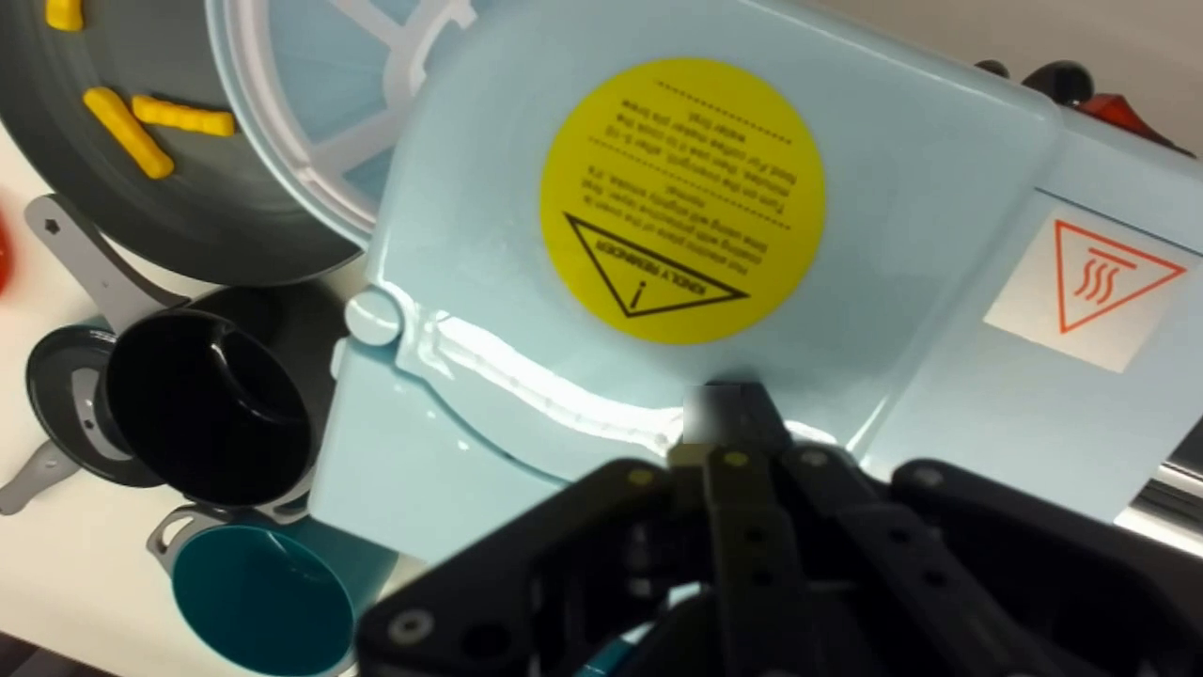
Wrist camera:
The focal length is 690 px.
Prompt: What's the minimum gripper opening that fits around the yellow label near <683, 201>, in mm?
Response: Maybe 64 mm.

